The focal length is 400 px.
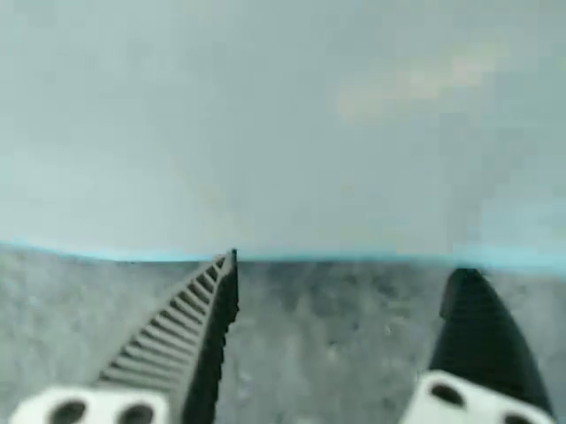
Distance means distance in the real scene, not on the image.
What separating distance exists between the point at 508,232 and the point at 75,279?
0.18 meters

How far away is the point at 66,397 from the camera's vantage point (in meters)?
0.07

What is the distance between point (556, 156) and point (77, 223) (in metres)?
0.20

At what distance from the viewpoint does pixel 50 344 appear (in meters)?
0.16

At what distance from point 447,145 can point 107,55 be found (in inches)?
5.92

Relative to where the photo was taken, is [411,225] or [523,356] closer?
[523,356]

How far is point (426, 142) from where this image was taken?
167mm

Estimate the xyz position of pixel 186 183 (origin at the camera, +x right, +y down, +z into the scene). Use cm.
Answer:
(-4.1, -1.3, 16.9)

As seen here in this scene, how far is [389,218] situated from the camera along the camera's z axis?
16.5 cm

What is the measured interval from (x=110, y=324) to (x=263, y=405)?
70 mm

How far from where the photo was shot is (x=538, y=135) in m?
0.17

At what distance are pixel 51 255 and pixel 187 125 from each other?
0.256ft

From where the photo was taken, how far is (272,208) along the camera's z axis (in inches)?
6.56

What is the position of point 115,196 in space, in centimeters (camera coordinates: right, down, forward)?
(-7.1, -0.8, 16.9)

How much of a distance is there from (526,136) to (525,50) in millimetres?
37

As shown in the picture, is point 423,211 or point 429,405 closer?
point 429,405

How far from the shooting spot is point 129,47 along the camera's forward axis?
0.17 meters

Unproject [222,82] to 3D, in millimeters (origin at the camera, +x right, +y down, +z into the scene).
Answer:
(-26, -57, 172)

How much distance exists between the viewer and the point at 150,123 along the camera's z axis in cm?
17.2

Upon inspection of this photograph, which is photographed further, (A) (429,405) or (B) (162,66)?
(B) (162,66)

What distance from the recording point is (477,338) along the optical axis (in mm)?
91
